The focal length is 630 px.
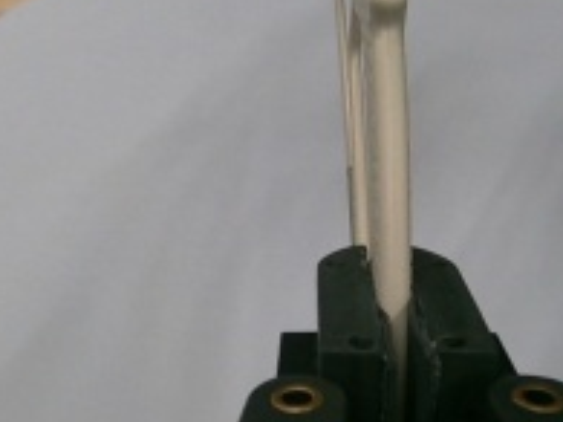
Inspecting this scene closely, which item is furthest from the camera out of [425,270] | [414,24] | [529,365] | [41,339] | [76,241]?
[414,24]

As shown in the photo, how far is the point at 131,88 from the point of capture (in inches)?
16.81

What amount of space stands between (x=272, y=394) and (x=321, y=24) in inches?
16.79

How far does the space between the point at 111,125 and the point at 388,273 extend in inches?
13.53

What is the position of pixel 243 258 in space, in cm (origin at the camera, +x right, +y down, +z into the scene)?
(-1.9, 2.5, 33.0)

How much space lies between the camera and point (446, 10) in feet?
1.550

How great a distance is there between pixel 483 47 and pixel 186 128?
215 mm

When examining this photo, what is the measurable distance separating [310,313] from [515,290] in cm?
10.4

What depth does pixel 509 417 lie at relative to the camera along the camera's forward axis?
6.3 centimetres

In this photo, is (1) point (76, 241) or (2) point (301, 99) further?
(2) point (301, 99)

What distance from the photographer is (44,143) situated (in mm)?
395

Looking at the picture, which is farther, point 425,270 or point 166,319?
point 166,319

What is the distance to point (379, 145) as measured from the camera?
8.6 cm

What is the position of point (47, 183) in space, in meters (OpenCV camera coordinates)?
(-0.135, -0.015, 0.373)

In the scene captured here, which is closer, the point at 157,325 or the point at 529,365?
the point at 529,365

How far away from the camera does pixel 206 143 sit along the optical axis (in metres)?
0.389

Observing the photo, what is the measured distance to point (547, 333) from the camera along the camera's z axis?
0.289m

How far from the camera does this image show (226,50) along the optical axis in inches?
17.72

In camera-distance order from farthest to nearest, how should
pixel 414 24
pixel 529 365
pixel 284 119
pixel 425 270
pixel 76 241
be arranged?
1. pixel 414 24
2. pixel 284 119
3. pixel 76 241
4. pixel 529 365
5. pixel 425 270

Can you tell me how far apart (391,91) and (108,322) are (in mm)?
254

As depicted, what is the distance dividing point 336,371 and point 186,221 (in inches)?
11.02

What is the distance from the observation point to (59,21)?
1.582 feet

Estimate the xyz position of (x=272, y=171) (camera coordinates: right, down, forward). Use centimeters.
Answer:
(-0.5, -2.2, 37.0)
